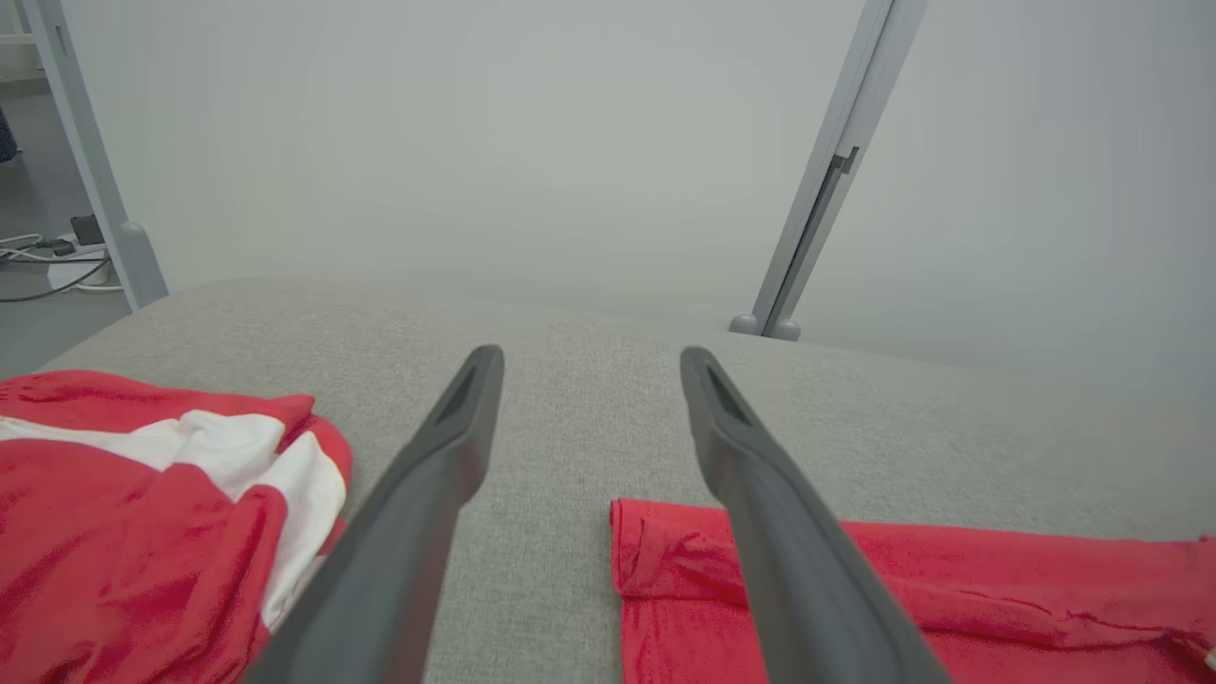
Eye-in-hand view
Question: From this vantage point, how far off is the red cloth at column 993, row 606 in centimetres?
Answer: 19.6 cm.

